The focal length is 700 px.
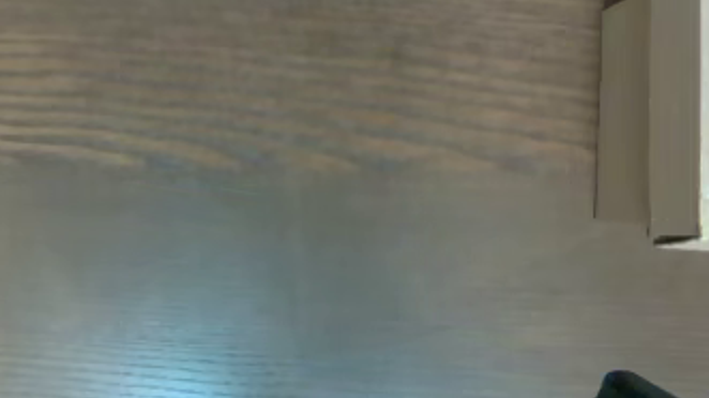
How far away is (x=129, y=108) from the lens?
0.41 meters

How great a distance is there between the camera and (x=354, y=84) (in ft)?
1.43

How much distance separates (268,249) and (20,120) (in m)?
0.17

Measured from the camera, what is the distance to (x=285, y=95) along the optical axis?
16.92 inches

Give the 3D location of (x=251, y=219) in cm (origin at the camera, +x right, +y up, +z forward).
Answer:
(-6.5, -1.2, 42.7)

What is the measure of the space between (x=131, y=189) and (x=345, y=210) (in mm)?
133

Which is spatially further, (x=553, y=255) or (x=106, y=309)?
(x=553, y=255)

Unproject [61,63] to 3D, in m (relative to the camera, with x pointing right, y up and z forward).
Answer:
(-0.183, 0.084, 0.410)

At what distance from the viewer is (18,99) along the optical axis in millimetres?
406

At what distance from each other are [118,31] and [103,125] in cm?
6.0

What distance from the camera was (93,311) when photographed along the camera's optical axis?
0.41 meters

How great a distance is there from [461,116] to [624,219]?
111 millimetres

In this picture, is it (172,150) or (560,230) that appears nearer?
(172,150)

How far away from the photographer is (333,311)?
0.43 m

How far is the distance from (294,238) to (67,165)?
0.15 metres

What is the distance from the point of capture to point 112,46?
1.359 feet

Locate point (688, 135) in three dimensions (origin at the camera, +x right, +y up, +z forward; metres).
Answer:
(0.164, 0.032, 0.368)

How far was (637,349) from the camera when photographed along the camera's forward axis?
46.5 cm

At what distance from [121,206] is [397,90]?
186mm

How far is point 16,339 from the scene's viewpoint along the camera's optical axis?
406 mm

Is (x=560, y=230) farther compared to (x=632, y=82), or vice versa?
(x=560, y=230)
